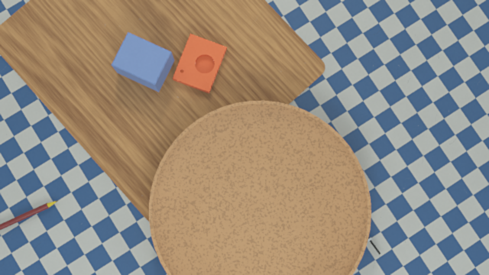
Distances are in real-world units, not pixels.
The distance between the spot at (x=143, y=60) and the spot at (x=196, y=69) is 78 mm.
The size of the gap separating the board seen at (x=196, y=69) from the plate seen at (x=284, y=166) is 40 mm.
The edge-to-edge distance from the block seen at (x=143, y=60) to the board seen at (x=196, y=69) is 8 mm.
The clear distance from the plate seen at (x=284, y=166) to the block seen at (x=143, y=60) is 67 mm.
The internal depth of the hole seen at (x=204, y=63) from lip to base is 7 mm.
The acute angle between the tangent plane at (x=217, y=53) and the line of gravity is 90 deg.
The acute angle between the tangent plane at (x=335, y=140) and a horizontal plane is 48 deg.
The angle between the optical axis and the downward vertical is 8 deg.
